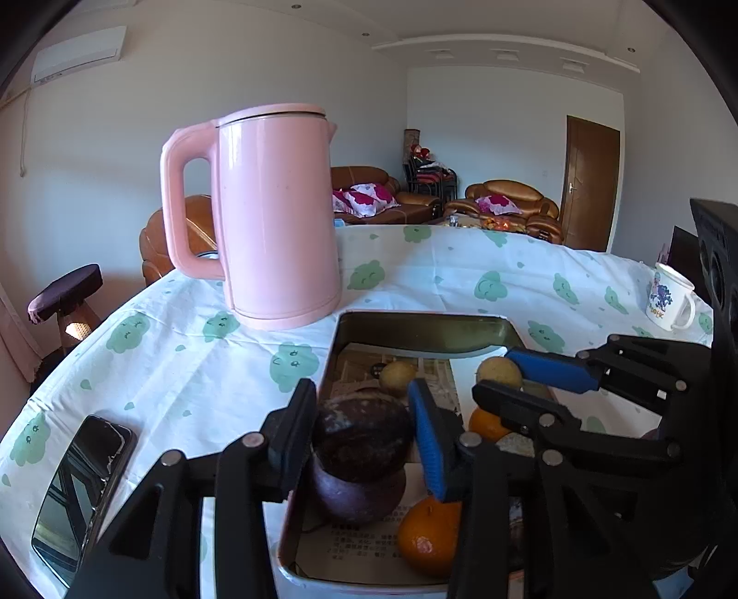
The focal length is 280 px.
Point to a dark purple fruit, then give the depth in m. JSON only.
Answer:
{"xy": [362, 435], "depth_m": 0.091}

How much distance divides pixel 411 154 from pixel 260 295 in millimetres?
4364

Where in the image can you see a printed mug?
(669, 299)

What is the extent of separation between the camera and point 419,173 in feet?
12.169

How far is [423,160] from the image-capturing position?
3.733 m

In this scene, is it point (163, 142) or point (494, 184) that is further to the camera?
point (494, 184)

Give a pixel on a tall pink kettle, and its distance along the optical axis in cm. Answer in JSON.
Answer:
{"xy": [276, 216], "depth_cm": 25.0}

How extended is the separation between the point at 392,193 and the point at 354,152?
74.4 cm

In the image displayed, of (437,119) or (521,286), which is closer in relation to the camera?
(521,286)

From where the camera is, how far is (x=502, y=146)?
10.644 ft

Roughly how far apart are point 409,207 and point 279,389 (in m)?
3.170

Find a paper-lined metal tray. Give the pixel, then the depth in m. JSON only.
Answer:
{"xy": [415, 322], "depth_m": 0.237}

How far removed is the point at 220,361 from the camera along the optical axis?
242mm

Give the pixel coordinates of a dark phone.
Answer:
(83, 488)

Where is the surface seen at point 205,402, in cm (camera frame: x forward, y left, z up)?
(19.7, 12.7, -7.2)

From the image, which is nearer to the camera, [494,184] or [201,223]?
[201,223]

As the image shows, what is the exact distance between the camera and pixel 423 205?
3204 mm

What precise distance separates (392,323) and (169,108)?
2.509 m

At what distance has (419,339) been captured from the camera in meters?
0.246

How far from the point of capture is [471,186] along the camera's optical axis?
3.535 m

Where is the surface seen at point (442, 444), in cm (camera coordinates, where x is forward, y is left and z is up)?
(7.5, -2.4, -3.8)

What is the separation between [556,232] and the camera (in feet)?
8.592
